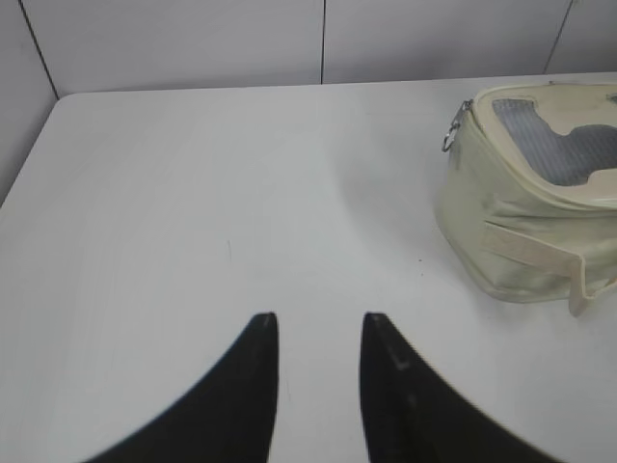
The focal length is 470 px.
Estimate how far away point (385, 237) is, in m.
0.507
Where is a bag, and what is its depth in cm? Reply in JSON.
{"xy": [525, 212], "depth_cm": 37.6}
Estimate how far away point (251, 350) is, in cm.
9.5
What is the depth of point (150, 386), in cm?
38.9
